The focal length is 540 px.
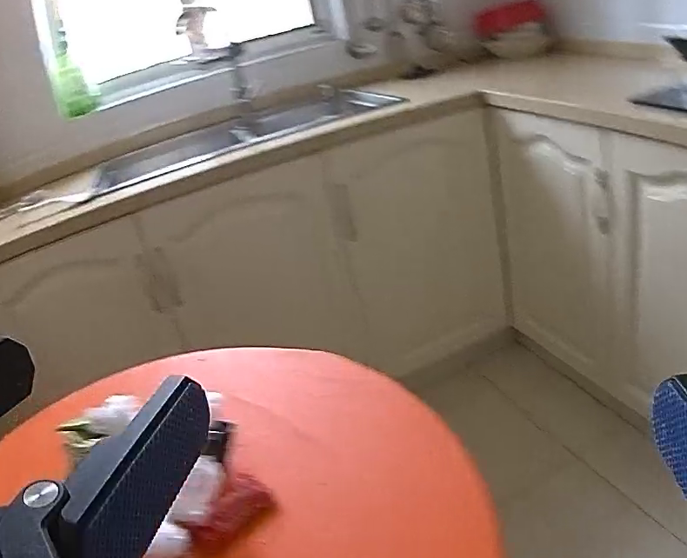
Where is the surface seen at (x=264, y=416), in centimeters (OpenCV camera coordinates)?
(-8.1, 13.9, 52.5)

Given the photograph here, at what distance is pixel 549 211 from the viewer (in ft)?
3.877

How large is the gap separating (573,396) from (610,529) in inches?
17.07

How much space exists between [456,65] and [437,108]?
56.5cm

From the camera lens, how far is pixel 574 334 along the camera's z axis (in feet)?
4.197

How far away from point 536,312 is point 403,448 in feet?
3.538

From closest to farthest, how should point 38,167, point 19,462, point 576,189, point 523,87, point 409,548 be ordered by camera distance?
point 409,548 → point 19,462 → point 576,189 → point 523,87 → point 38,167

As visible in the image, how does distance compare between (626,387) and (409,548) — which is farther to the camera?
(626,387)

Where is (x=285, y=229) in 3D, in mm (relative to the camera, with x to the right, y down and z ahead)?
(-132, -112, 1213)

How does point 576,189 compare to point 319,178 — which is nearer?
point 576,189

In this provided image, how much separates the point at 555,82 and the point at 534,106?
6.95 inches

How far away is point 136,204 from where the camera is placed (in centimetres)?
107.8

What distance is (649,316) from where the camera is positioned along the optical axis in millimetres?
989

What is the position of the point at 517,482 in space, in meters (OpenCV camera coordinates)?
(0.396, 0.494, 1.162)

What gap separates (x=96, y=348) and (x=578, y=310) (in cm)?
116.2

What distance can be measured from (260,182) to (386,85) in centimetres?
61.0

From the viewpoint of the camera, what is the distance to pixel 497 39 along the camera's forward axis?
1.627m

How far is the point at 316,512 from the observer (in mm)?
406

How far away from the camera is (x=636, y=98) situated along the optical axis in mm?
920

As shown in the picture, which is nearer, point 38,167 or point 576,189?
point 576,189

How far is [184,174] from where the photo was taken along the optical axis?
43.43 inches

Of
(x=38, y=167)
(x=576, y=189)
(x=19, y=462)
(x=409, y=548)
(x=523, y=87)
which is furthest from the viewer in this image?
(x=38, y=167)

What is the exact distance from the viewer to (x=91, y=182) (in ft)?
4.236
